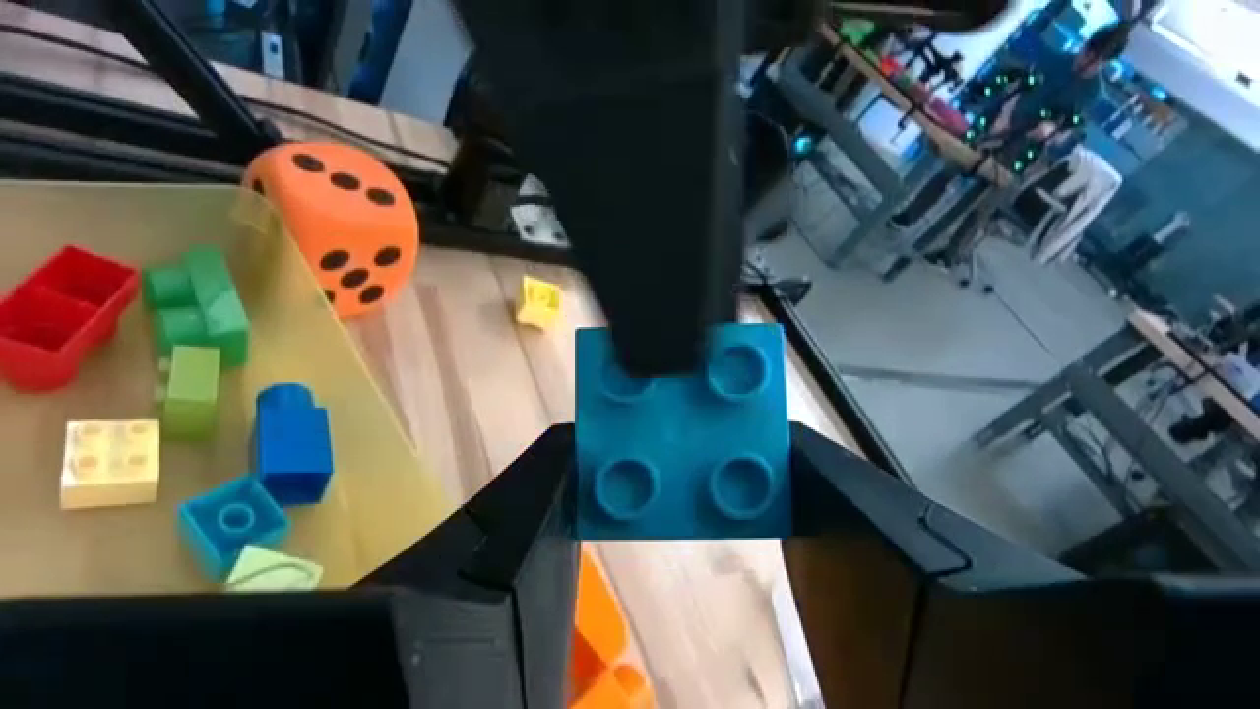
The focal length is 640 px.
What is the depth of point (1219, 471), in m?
2.801
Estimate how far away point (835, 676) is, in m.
0.079
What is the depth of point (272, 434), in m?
0.301
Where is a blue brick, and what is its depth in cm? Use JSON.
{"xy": [684, 479], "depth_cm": 9.0}
